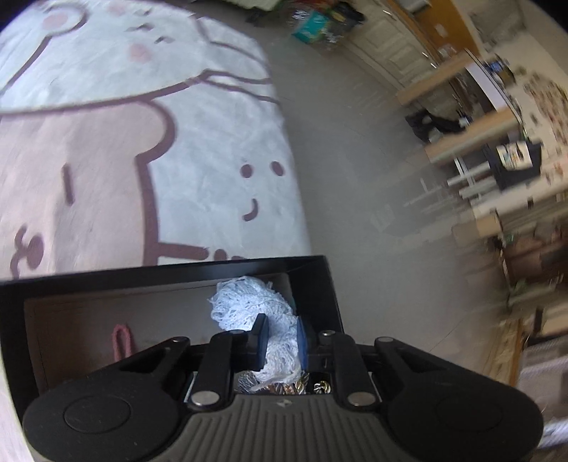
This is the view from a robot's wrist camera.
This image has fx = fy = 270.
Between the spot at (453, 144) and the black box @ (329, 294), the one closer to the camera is the black box @ (329, 294).
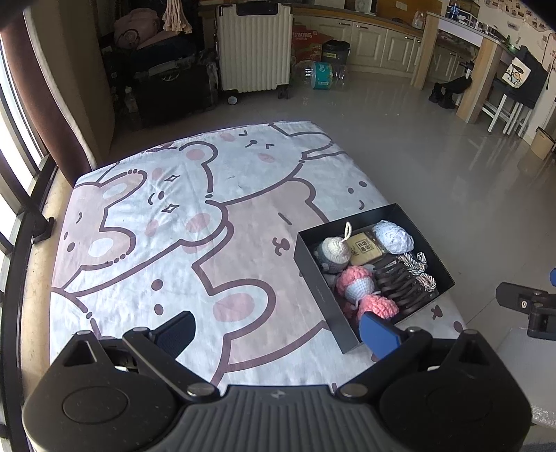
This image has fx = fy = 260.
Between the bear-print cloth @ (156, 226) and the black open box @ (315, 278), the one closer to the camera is the black open box.
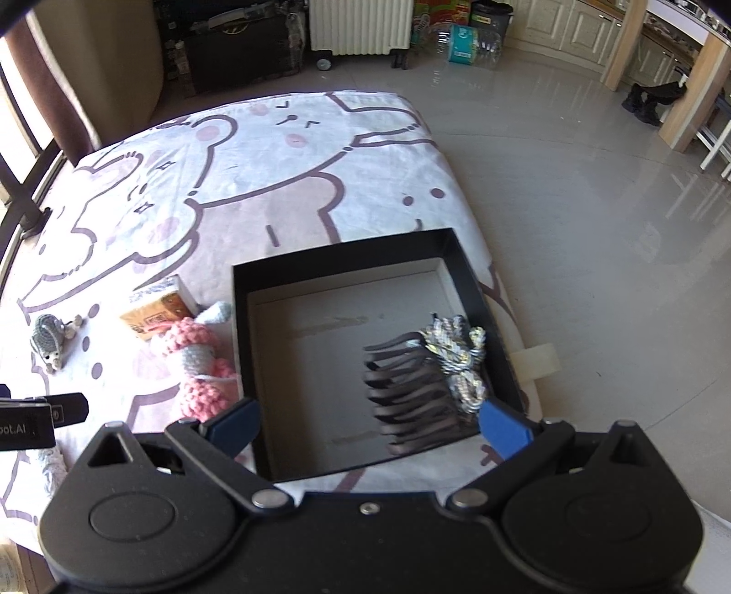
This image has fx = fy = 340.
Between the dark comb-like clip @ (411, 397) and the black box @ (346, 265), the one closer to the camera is the dark comb-like clip.
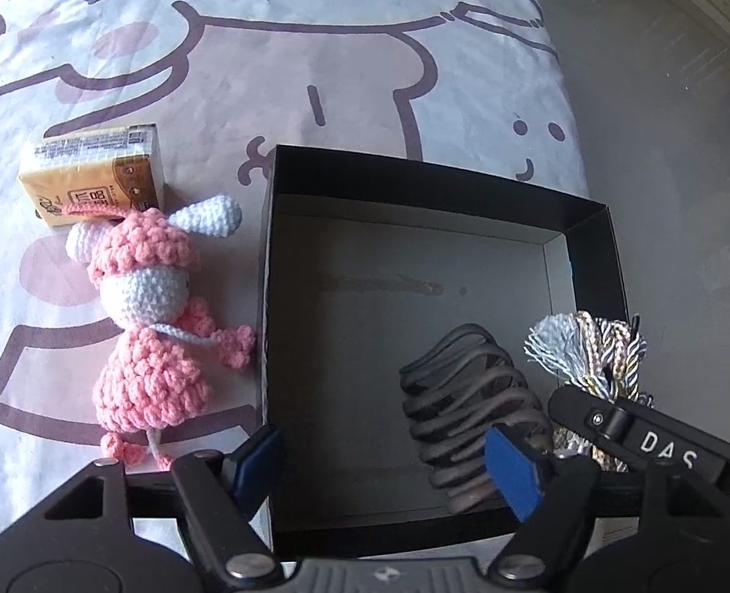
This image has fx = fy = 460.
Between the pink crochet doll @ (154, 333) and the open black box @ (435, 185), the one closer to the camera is the pink crochet doll.
